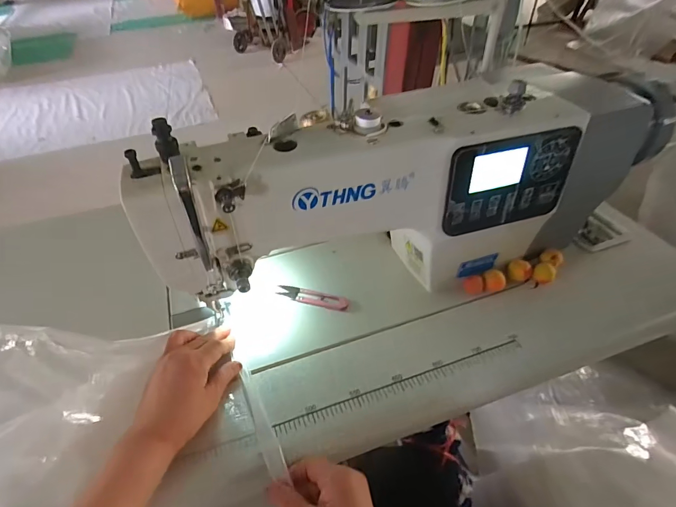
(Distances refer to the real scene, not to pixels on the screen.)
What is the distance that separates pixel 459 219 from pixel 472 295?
0.135 meters

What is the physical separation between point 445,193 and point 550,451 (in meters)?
0.537

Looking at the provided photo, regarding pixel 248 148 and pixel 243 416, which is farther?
pixel 243 416

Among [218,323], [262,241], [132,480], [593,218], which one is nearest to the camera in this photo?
[132,480]

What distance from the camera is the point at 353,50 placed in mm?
1720

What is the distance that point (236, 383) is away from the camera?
0.426 meters

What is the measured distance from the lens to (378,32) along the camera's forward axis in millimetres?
1484

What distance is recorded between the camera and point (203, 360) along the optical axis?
15.53 inches

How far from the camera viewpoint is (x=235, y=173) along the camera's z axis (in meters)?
0.330

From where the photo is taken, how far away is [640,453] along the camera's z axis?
2.210ft

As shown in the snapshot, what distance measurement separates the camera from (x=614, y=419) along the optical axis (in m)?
0.754

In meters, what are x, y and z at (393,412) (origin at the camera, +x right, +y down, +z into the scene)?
(0.057, 0.168, 0.414)

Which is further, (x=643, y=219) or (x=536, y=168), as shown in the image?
(x=643, y=219)

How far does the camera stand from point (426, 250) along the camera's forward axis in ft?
1.544

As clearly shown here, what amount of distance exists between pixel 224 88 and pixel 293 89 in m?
0.511

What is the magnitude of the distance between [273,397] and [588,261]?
473mm

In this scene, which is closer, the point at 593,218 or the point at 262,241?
the point at 262,241

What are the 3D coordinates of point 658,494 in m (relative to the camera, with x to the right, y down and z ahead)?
(0.477, 0.362, 0.614)

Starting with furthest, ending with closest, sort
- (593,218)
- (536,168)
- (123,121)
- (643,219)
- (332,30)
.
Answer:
(123,121) → (332,30) → (643,219) → (593,218) → (536,168)

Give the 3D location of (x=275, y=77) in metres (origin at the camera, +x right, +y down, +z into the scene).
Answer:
(-0.444, -1.227, 2.658)

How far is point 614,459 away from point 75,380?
78.8cm

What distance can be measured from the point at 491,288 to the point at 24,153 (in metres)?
2.557

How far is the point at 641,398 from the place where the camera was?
962mm
